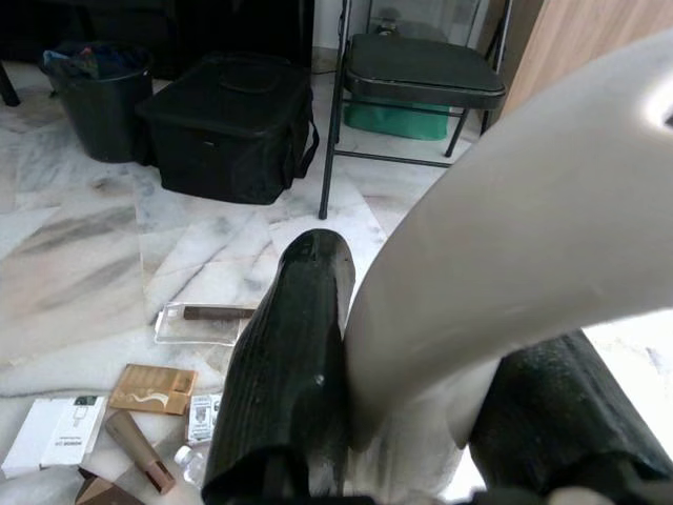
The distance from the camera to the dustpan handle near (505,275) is 6.0 cm.
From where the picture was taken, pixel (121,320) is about 84.8 cm away.
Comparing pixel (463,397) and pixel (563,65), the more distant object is pixel (563,65).
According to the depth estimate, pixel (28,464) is 62.3 cm from the camera.
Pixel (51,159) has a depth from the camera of 117.4 cm.
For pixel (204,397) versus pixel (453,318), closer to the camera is pixel (453,318).
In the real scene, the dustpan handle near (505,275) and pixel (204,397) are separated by 74.1 cm, point to point.
